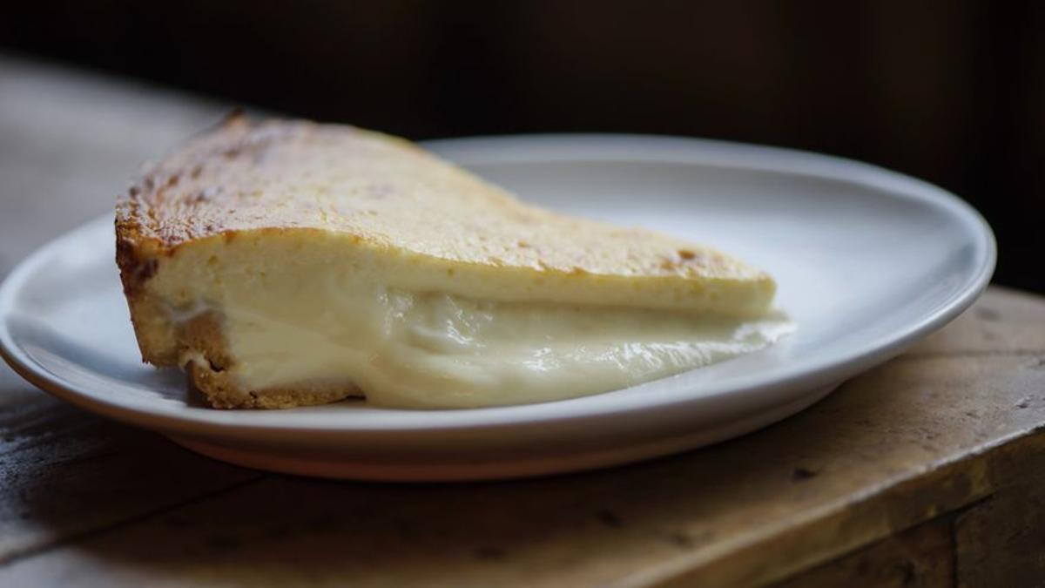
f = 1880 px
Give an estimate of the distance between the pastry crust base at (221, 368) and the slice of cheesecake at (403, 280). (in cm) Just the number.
3.5
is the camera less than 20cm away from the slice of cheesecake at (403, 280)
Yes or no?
no
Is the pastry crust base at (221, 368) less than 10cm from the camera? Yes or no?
no
